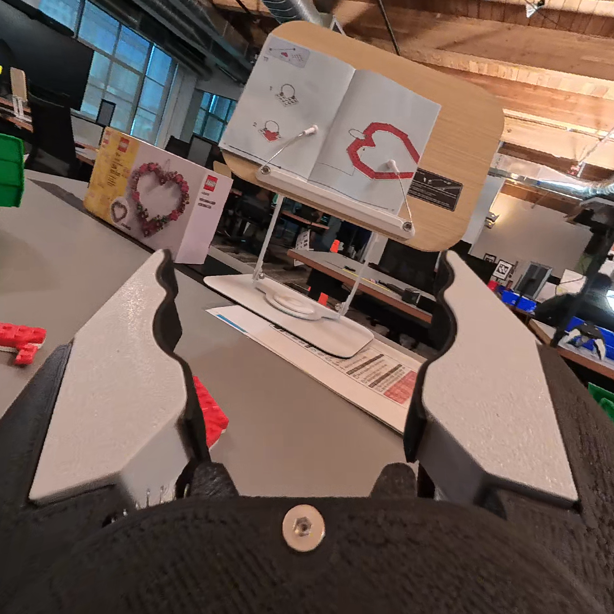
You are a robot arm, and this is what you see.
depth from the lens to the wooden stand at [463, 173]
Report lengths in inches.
18.1 in.
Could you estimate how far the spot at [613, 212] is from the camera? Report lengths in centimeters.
129.1 cm.
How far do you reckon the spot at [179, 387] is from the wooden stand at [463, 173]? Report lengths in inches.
19.2 in.
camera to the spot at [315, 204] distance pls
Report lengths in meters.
0.458 m.
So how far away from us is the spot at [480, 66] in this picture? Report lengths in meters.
4.548 m.
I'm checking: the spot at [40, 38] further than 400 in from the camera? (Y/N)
N.
